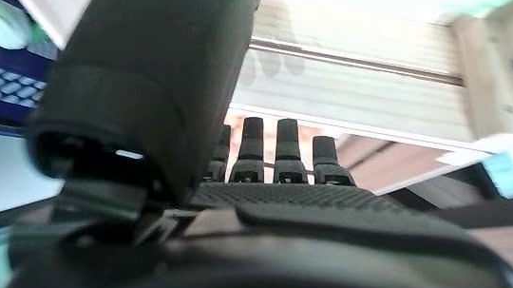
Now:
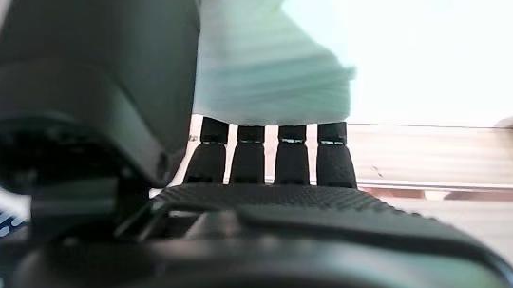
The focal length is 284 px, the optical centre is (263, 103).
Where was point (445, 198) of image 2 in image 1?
[369, 70]
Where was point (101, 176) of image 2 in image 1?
on the gripper
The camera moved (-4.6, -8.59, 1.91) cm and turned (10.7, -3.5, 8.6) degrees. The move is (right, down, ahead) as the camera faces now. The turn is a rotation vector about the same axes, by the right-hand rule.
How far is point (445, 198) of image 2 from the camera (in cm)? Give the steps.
Same point in image 1: (369, 70)
Lens distortion: small
With the camera's turn undone = (369, 70) rotated by (-10.7, 3.5, -8.6) degrees = (386, 106)
Disparity in y = 106 - 198 = -92 px
Pixels from centre = 106 - 103 = 3 px
Depth = (focal length * move down - pixels from centre * move ahead) / disparity = (284 * (-8.59) - 3 * 1.91) / (-92) = (-2439.56 - 5.73) / (-92) = -2445.29 / (-92) = 26.6 cm
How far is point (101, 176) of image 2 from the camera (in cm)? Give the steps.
Same point in image 1: it moves with the camera, so can't triangulate
Depth by eye ~ 5.1 cm
